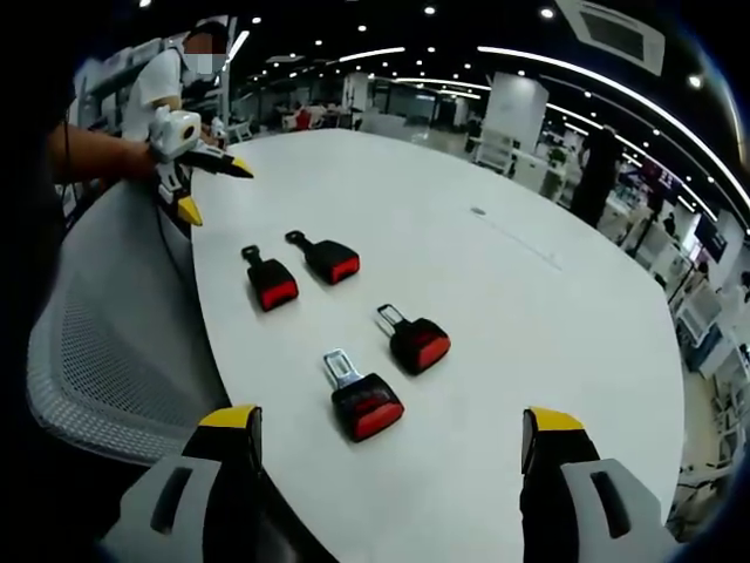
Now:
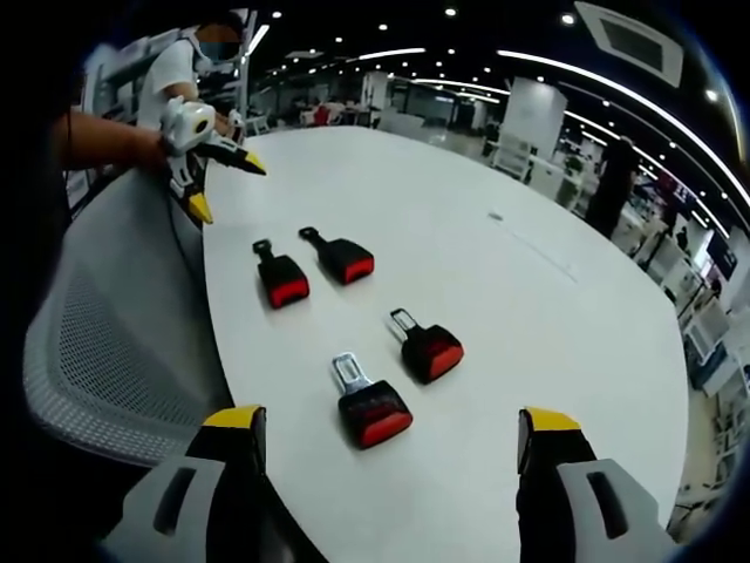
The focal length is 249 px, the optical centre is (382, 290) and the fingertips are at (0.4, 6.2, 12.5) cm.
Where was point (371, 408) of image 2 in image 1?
[363, 401]
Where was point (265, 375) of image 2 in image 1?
[258, 373]
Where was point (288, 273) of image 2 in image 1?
[277, 276]
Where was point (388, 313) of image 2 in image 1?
[375, 309]
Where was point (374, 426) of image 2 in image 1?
[367, 418]
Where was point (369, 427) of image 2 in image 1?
[362, 419]
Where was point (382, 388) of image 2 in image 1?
[373, 381]
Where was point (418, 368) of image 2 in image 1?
[407, 360]
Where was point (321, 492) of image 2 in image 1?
[320, 485]
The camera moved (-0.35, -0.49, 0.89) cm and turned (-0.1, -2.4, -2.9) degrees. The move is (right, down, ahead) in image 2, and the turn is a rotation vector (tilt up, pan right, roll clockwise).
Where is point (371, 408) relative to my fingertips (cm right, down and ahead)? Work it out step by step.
In image 1: (363, 401)
Lens distortion: too large to triangulate
Depth by eye: about 18.3 cm
Right of the camera: about -0.9 cm
Down from the camera: about 9.4 cm
From the fingertips = (right, down, depth) - fingertips = (-0.9, 9.4, 18.3) - (0.4, 6.2, 12.5) = (-1.3, 3.2, 5.8) cm
Between the fingers? no
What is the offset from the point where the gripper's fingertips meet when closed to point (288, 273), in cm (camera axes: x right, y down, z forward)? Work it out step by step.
In image 1: (277, 276)
Lens distortion: small
Corrected for the turn = (277, 276) rotated by (0.1, 2.4, 2.9) degrees = (290, 271)
Parallax in x = 290 - 288 = 2 px, too small to triangulate
Depth by eye: about 28.4 cm
Right of the camera: about -11.2 cm
Down from the camera: about -2.0 cm
From the fingertips = (right, down, depth) - fingertips = (-11.2, -2.0, 28.4) - (0.4, 6.2, 12.5) = (-11.6, -8.2, 15.9) cm
Between the fingers? no
